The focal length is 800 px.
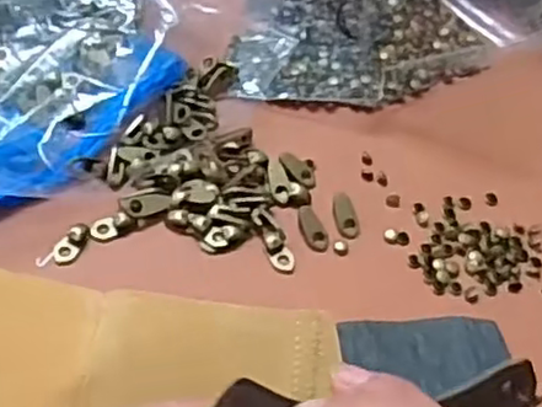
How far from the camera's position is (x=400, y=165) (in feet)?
1.15

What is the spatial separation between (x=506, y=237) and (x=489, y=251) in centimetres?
1.1

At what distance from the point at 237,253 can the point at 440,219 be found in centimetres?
8.6

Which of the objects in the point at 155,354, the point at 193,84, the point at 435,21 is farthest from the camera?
the point at 435,21

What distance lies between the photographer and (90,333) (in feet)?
0.85

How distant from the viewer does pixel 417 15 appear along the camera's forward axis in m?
0.40

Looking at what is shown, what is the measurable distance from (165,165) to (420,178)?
109mm

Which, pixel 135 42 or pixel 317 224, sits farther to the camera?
pixel 135 42

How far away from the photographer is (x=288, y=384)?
0.28 m

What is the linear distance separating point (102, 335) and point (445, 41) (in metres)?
0.22

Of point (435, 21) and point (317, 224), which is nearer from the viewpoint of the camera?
point (317, 224)

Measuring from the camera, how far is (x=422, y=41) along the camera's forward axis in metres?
0.39

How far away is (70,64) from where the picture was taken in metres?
0.35

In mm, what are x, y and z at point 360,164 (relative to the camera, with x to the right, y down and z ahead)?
(38, -17, 348)

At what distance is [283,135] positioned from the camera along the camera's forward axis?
0.35 m

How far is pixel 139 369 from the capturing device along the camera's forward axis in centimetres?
25.8

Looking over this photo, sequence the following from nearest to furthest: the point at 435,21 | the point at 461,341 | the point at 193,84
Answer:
1. the point at 461,341
2. the point at 193,84
3. the point at 435,21

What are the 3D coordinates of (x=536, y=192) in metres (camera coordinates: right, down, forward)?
(0.113, -0.005, 0.348)

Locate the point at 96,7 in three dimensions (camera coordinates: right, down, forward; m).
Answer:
(-0.081, -0.090, 0.365)

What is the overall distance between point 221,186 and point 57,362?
0.10 meters

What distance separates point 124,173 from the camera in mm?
325

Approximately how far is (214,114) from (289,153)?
36mm

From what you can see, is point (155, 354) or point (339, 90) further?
point (339, 90)
